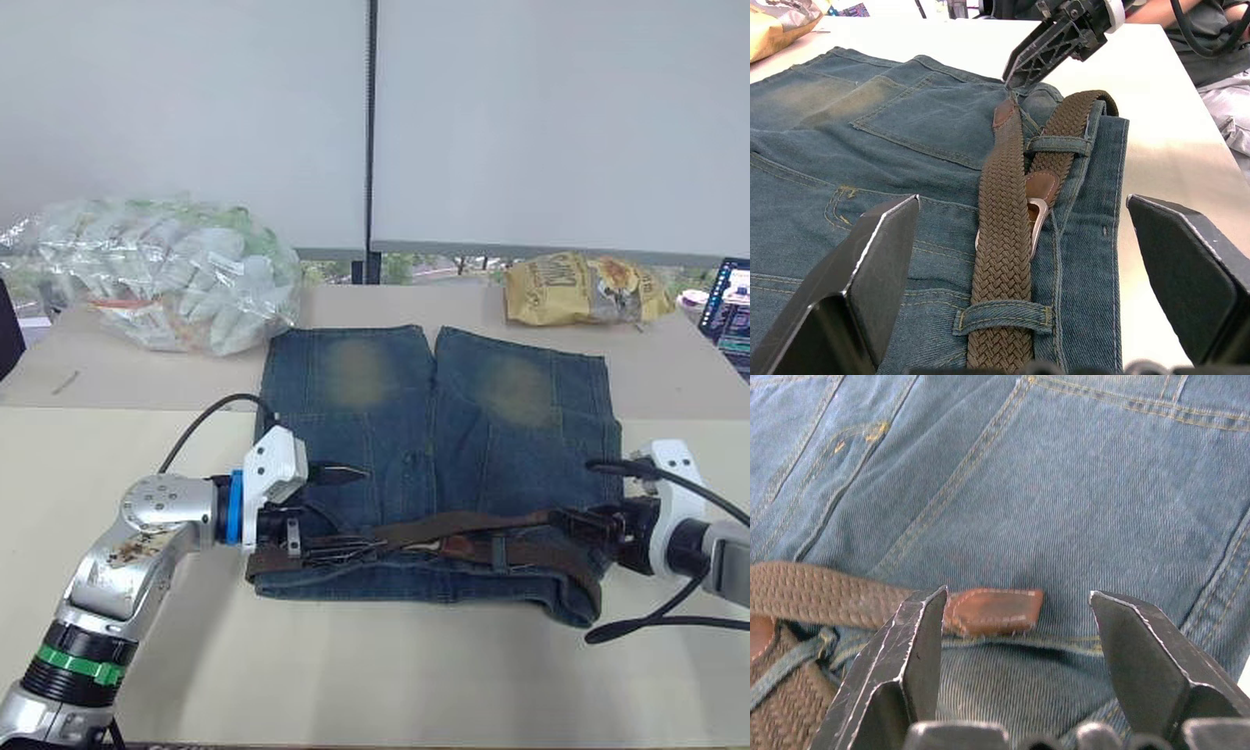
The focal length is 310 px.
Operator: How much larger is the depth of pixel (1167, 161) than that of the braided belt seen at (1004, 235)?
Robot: Around 7.3 cm.
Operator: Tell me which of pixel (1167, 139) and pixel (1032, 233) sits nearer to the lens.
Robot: Pixel (1032, 233).
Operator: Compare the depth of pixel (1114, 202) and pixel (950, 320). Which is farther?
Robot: Pixel (1114, 202).
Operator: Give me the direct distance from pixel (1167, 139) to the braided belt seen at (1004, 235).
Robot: Around 19.4 cm.
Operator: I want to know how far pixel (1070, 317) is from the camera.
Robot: Around 15.7 cm.
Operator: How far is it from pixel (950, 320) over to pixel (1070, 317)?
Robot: Around 6.1 cm.
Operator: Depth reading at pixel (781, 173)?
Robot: Around 25.1 cm.
